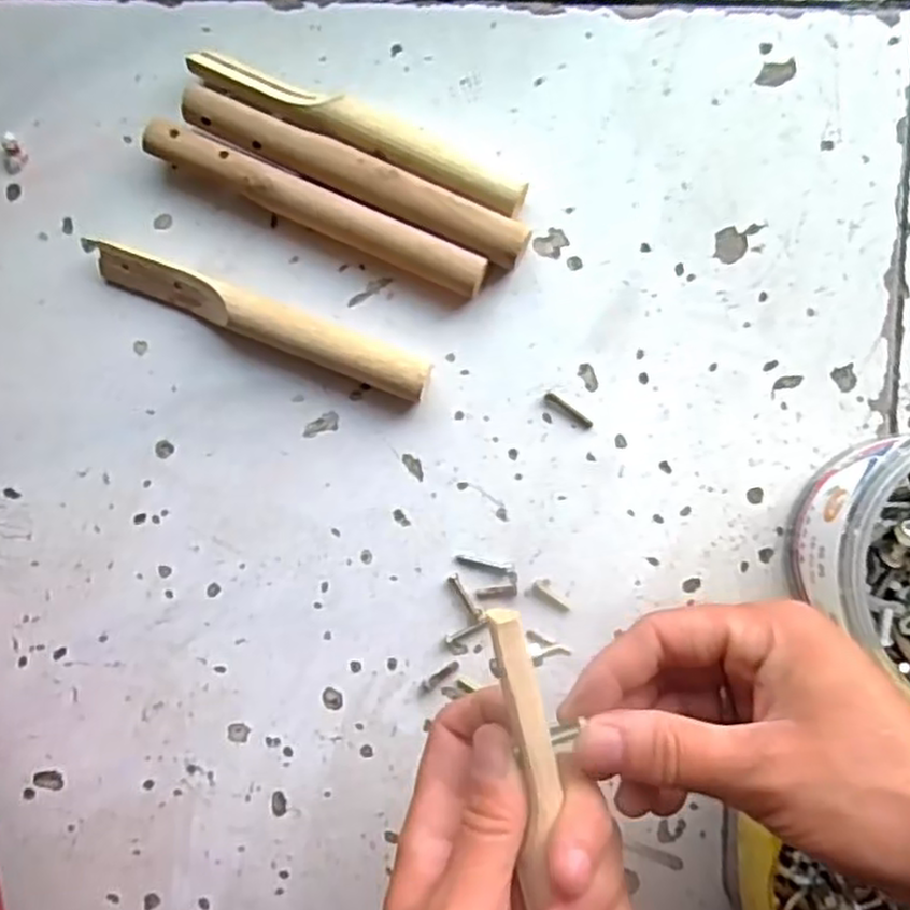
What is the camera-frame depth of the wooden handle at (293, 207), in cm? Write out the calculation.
Opposite edges: (142, 133), (482, 281)
Physical size across the view ~ 18.0 cm
Size in pixels = sqrt((482 - 142)**2 + (281 - 133)**2) = 371 px
Focal length ~ 800 px
Depth = focal length * physical size / size in pixels = 800 * 18.0 / 371 = 38.8 cm
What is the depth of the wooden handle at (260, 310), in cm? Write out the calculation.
Opposite edges: (87, 240), (430, 375)
Physical size across the view ~ 17.9 cm
Size in pixels = sqrt((430 - 87)**2 + (375 - 240)**2) = 369 px
Depth = focal length * physical size / size in pixels = 800 * 17.9 / 369 = 38.8 cm
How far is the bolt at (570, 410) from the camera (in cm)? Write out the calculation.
Opposite edges: (543, 395), (592, 427)
Physical size across the view ~ 2.8 cm
Size in pixels = sqrt((592 - 543)**2 + (427 - 395)**2) = 59 px
Depth = focal length * physical size / size in pixels = 800 * 2.8 / 59 = 38.0 cm
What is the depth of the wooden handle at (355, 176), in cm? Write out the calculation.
Opposite edges: (182, 95), (525, 251)
Physical size across the view ~ 18.1 cm
Size in pixels = sqrt((525 - 182)**2 + (251 - 95)**2) = 377 px
Depth = focal length * physical size / size in pixels = 800 * 18.1 / 377 = 38.4 cm
